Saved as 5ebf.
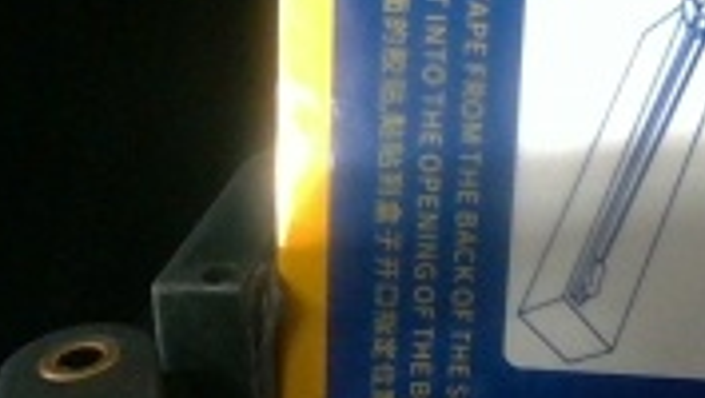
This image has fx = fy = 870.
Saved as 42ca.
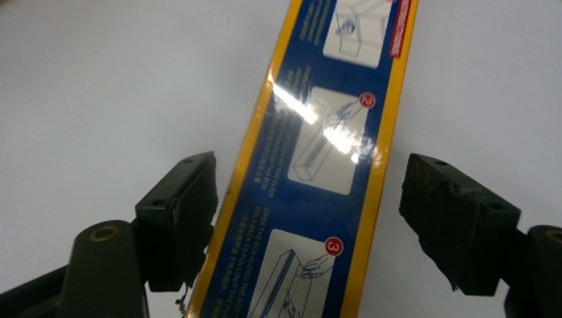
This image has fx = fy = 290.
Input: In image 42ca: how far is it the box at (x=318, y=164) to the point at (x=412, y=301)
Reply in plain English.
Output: A string stretched from the box at (x=318, y=164) to the point at (x=412, y=301) would measure 3.6 inches.
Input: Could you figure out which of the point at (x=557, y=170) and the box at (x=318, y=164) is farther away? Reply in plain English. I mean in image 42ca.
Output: Between the point at (x=557, y=170) and the box at (x=318, y=164), the one lying at greater depth is the point at (x=557, y=170).
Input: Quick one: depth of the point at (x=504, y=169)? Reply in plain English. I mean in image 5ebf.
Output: Measured from the camera, the point at (x=504, y=169) is 2.9 inches away.
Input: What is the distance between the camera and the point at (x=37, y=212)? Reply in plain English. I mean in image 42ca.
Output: The distance between the lens and the point at (x=37, y=212) is 5.8 inches.
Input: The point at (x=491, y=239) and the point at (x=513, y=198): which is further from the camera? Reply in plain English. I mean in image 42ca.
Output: Given the point at (x=491, y=239) and the point at (x=513, y=198), the farther one from the lens is the point at (x=513, y=198).
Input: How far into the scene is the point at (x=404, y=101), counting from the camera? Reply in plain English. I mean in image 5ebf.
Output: The point at (x=404, y=101) sits 2.9 inches from the camera.
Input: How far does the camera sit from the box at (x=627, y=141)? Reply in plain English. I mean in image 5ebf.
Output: Looking through the camera, the box at (x=627, y=141) is about 2.8 inches away.
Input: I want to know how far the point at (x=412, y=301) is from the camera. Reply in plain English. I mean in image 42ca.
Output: The point at (x=412, y=301) is at a depth of 5.4 inches.
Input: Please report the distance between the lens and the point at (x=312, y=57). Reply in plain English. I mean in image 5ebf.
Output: The distance between the lens and the point at (x=312, y=57) is 3.0 inches.
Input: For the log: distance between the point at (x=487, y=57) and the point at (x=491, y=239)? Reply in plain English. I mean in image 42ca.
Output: A string stretched from the point at (x=487, y=57) to the point at (x=491, y=239) would measure 6.0 inches.
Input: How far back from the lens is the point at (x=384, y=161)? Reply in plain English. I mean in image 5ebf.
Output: The point at (x=384, y=161) has a depth from the camera of 3.0 inches.
